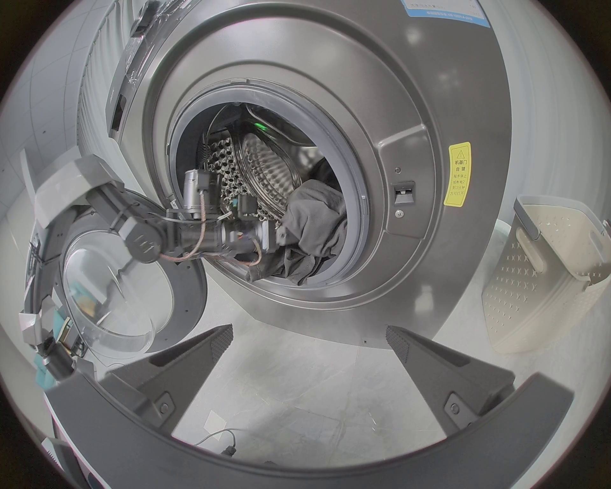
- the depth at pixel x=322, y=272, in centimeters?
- around 26.2 cm
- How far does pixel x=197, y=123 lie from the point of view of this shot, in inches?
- around 6.2 in
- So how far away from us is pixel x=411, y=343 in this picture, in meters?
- around 0.067 m
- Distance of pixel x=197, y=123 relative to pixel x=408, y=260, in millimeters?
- around 310 mm
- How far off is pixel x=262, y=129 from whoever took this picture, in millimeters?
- around 395 mm
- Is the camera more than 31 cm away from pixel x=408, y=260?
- no
